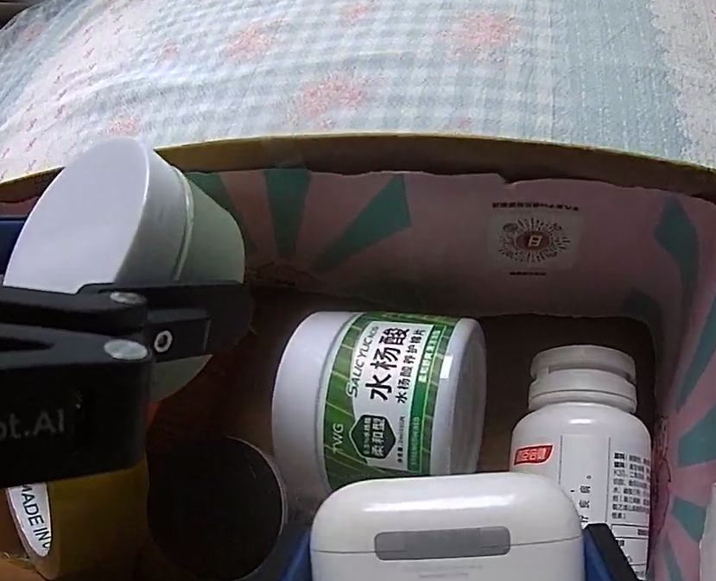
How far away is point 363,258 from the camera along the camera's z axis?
19.6cm

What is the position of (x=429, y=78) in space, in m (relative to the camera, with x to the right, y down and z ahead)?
(0.037, -0.126, 0.293)

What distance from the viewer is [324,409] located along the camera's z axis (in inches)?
5.94

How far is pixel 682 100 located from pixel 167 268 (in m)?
0.274

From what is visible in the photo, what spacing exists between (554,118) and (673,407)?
168 millimetres

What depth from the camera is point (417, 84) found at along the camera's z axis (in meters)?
0.293

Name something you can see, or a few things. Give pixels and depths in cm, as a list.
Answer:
- green-labelled tub [386, 406]: 14.4 cm
- white earbud case [446, 571]: 8.9 cm

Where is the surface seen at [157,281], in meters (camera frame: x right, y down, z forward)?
(-0.048, -0.004, 0.122)

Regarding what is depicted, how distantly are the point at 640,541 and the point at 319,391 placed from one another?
0.109m

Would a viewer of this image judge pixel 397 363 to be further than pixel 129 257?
Yes

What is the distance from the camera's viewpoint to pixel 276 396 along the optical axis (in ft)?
0.521

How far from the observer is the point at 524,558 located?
0.087 m

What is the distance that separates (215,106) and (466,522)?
0.320 m

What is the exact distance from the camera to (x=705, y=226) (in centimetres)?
13.1

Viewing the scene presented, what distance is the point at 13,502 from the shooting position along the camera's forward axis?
19.7 centimetres

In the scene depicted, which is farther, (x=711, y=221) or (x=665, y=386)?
(x=665, y=386)

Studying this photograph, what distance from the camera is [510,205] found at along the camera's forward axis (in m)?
0.153

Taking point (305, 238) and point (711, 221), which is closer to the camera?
point (711, 221)
